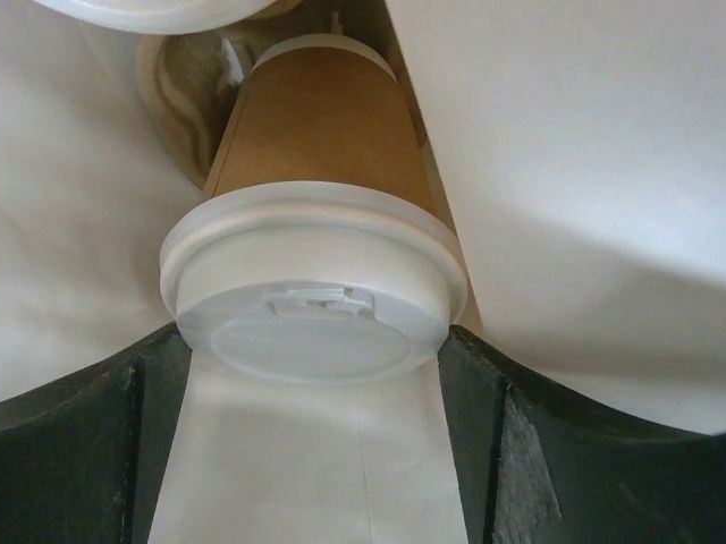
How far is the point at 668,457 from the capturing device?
5.0 cm

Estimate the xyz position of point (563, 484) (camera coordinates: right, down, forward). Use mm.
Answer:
(28, 30, 71)

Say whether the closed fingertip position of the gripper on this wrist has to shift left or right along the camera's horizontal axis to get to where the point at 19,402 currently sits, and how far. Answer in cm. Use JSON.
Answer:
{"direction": "left", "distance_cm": 4.5}

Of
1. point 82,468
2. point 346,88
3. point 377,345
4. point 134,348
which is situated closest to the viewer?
point 82,468

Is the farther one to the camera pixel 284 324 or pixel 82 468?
pixel 284 324

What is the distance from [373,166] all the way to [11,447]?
10.5 cm

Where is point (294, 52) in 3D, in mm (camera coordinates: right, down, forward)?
(-26, -82, 183)

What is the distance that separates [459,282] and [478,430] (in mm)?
40

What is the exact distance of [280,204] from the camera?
0.115 metres

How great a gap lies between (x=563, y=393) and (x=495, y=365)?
0.017 meters

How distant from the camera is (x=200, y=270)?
121 mm

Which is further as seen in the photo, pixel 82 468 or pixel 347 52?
pixel 347 52

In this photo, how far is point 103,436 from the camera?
89 millimetres

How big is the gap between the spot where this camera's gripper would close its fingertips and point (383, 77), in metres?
0.101

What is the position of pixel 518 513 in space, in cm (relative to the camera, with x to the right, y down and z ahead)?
(2.7, 4.3, 8.7)

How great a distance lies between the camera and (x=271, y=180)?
0.130m

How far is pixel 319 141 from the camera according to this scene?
141 millimetres

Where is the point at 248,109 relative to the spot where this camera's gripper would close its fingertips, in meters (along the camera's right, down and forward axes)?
(-0.023, -0.074, 0.016)

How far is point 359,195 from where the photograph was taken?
4.65 inches

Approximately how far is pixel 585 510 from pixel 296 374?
0.330ft

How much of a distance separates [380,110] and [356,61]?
3.1 cm

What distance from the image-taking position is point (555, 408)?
8.3 cm

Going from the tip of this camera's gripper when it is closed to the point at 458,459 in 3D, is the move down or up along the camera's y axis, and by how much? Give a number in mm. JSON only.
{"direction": "down", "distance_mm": 29}

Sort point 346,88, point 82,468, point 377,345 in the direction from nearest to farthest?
point 82,468, point 377,345, point 346,88

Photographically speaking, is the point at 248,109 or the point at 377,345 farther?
the point at 248,109

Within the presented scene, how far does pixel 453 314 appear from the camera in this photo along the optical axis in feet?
0.451
